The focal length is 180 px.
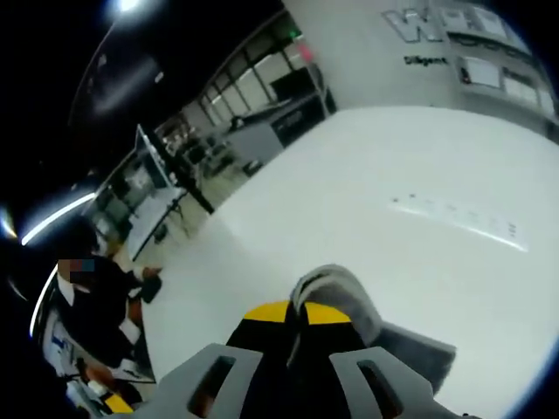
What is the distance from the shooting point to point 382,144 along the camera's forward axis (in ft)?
1.363

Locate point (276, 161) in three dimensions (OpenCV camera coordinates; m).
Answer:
(-0.053, -0.195, 0.615)

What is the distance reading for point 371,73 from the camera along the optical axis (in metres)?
1.637

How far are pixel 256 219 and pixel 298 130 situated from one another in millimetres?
2057

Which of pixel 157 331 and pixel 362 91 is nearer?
pixel 157 331

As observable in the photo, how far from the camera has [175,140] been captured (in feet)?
12.488

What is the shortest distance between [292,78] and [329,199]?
11.693 ft

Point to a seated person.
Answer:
[100, 305]

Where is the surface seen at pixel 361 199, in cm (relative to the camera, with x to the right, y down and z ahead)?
(12.3, -3.4, 31.2)

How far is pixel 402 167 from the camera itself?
0.323 metres

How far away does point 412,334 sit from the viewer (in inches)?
5.20

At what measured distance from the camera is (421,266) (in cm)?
18.2

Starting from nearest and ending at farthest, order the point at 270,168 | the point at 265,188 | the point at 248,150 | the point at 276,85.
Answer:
the point at 265,188
the point at 270,168
the point at 248,150
the point at 276,85

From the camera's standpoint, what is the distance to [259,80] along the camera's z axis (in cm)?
329.9

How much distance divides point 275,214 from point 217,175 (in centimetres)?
354.6

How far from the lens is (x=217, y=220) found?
1.632ft

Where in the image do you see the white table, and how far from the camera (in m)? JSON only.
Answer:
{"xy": [393, 227], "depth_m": 0.242}

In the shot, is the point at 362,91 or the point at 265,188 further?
the point at 362,91

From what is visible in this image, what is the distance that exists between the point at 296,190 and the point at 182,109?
226.99 inches
